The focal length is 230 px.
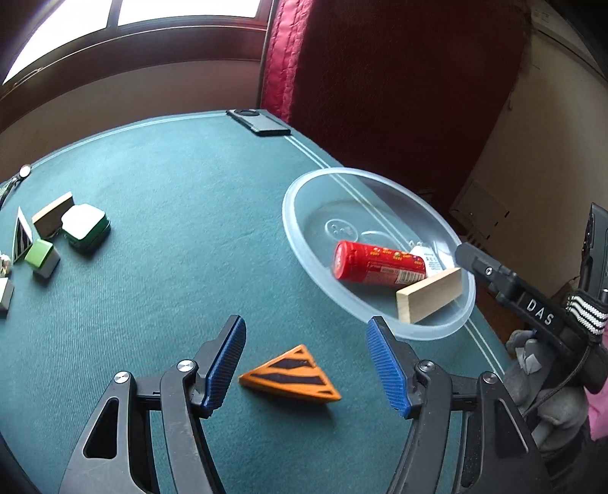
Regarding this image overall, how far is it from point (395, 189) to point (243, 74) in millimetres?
571

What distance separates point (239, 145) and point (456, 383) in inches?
15.27

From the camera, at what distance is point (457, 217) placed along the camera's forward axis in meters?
1.680

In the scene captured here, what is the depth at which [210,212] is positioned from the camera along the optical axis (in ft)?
0.729

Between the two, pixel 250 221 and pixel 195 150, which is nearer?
pixel 250 221

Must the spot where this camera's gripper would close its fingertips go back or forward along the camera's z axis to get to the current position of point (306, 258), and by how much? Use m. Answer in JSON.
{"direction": "forward", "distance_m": 0.038}

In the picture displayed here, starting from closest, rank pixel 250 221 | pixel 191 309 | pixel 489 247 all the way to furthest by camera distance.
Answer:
pixel 191 309
pixel 250 221
pixel 489 247

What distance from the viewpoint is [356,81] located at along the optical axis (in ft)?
1.456

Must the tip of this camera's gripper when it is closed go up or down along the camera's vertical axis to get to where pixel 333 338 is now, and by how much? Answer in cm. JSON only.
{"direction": "down", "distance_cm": 2.7}

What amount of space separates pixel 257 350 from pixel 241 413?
46 mm

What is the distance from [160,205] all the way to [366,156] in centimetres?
63.0

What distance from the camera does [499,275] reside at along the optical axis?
11.2cm

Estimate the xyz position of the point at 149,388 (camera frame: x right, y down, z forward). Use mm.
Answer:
(-57, 49, 62)

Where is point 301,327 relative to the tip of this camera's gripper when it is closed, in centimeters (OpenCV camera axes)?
(-0.2, 1.8, 3.9)

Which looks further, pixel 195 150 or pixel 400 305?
pixel 195 150

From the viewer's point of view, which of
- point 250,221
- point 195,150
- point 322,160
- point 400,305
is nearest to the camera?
point 400,305

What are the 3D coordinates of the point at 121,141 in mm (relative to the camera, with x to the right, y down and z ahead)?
(-325, -206, 282)

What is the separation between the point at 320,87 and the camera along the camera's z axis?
1.387ft

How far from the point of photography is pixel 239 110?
17.34 inches

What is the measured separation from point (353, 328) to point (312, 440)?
0.309ft

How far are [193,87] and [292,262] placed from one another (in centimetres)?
61.4

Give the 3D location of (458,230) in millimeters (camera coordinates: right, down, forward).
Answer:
(1290, -225, 1647)

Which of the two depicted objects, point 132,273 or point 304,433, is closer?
point 304,433

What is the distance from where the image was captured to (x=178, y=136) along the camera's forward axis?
0.321 metres

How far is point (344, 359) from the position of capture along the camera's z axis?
0.161 m

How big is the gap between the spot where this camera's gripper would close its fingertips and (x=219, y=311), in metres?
0.069

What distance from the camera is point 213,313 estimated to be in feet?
0.517
